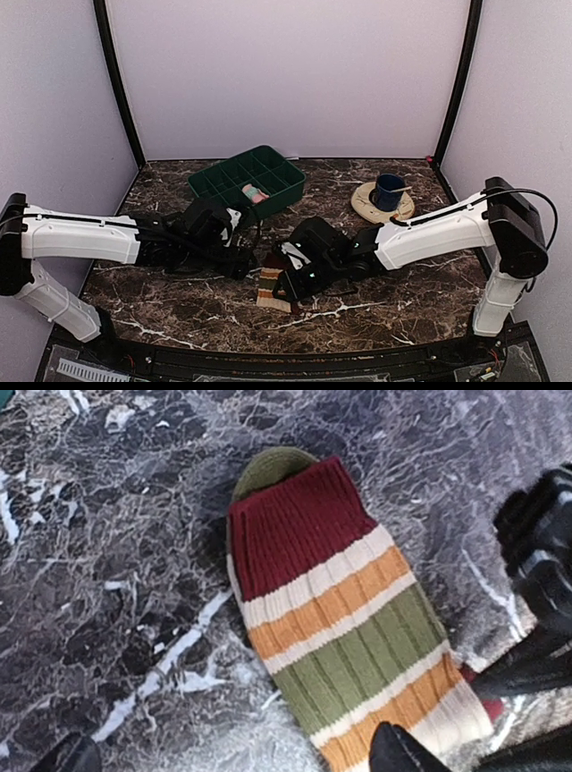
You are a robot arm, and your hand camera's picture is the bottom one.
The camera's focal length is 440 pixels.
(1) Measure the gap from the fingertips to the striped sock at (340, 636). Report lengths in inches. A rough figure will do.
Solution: Roughly 4 inches
